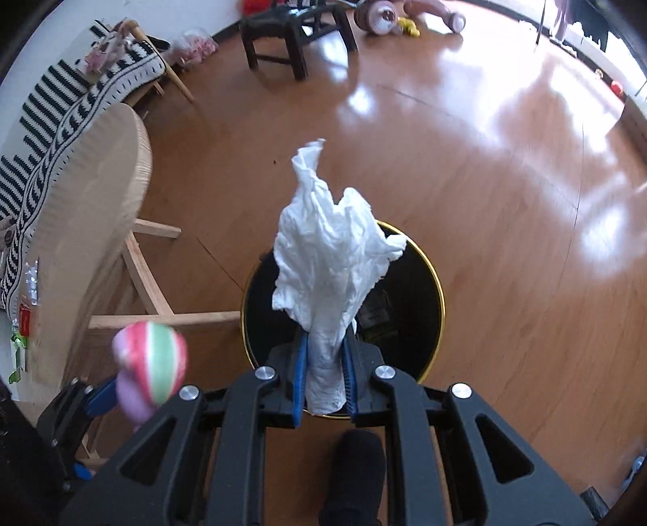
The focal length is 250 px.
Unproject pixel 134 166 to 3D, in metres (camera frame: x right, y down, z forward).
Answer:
(-0.169, -0.088, 0.160)

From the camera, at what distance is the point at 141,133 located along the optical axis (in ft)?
0.604

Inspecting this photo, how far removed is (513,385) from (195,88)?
1861 millimetres

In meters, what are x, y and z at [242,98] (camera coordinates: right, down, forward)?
(-0.351, -0.708, 0.840)

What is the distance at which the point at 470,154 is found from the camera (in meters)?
0.581

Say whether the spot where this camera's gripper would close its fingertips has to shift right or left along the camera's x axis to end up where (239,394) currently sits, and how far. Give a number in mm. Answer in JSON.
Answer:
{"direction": "left", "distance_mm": 26}

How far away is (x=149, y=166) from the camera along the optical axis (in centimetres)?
17.1

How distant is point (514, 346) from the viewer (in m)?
0.435

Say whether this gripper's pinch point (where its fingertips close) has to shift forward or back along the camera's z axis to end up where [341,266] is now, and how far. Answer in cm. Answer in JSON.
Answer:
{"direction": "back", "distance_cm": 3.1}

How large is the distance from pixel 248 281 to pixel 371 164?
484 mm

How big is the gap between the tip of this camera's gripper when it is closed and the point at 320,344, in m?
0.027

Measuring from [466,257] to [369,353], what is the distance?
532 millimetres

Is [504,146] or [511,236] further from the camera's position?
[504,146]

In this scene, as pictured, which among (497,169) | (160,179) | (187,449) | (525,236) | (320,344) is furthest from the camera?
(160,179)

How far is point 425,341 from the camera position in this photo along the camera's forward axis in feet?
0.982

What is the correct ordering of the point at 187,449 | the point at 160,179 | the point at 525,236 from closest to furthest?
the point at 187,449 → the point at 525,236 → the point at 160,179

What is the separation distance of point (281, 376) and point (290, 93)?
99.5cm

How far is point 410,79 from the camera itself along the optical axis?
0.705 meters

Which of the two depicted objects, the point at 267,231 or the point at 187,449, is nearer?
the point at 187,449

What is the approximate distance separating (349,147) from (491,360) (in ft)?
2.179

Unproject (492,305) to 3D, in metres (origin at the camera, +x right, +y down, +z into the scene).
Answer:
(0.386, 0.091, 0.474)

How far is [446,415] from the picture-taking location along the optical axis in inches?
2.38

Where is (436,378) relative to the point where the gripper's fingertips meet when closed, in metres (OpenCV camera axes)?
(0.240, 0.206, 0.331)

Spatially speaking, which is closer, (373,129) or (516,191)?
(516,191)

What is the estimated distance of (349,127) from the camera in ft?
2.218

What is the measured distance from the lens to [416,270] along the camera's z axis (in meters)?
0.300

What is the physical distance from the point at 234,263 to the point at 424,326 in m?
0.488
